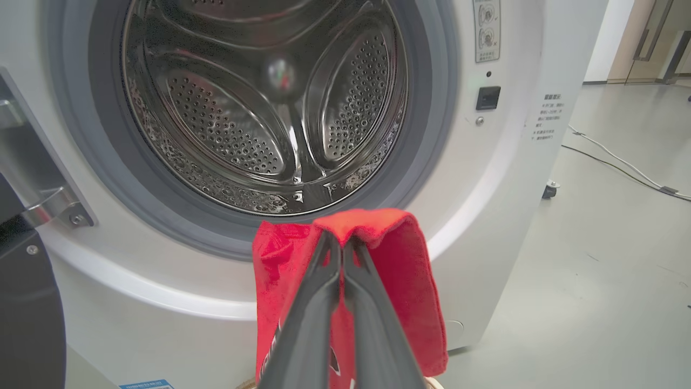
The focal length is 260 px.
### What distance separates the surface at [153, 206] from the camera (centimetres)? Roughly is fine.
23 cm

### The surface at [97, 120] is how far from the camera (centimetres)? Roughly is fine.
18 cm

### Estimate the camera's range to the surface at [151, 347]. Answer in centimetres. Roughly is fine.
29 cm

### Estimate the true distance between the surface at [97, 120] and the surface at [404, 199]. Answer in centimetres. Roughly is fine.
26 cm

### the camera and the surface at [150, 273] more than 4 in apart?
Yes

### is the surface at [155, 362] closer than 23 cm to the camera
No

